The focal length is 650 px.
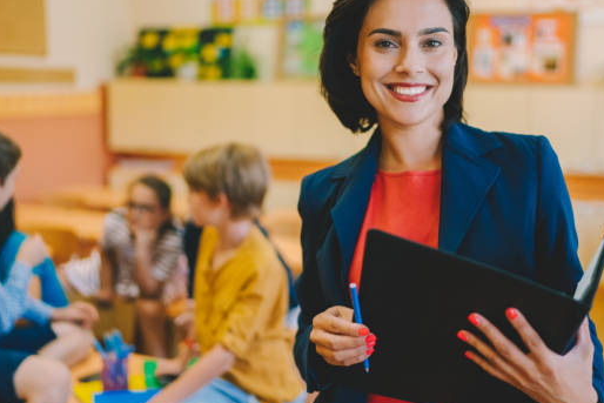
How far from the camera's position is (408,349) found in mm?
922

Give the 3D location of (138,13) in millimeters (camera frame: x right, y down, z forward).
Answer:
(-1503, -1724, 5970)

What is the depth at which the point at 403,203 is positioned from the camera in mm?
1057

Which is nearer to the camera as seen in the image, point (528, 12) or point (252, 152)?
point (252, 152)

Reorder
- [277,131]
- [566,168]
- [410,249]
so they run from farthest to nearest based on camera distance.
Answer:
[277,131] → [566,168] → [410,249]

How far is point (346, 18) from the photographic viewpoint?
1096mm

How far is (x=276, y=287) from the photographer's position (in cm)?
181

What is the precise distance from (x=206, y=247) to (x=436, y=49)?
3.96 feet

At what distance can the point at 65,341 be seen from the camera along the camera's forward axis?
2.02 metres

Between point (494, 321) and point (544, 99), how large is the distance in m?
3.97

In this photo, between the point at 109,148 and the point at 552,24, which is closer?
the point at 552,24

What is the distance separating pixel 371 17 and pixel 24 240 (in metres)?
1.42

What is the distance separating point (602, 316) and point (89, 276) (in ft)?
8.85

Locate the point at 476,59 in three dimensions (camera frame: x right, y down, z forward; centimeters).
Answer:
(126, -103, 471)

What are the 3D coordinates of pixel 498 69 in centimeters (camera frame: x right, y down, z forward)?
(141, -94, 467)

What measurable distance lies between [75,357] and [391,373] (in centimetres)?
143

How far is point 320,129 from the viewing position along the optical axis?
5.06m

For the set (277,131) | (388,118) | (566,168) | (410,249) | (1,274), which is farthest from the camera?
(277,131)

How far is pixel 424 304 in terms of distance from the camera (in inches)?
34.4

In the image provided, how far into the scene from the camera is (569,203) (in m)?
0.94

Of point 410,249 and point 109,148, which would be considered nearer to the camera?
point 410,249

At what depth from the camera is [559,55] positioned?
14.9 ft

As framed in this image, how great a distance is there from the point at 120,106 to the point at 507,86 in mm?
3166
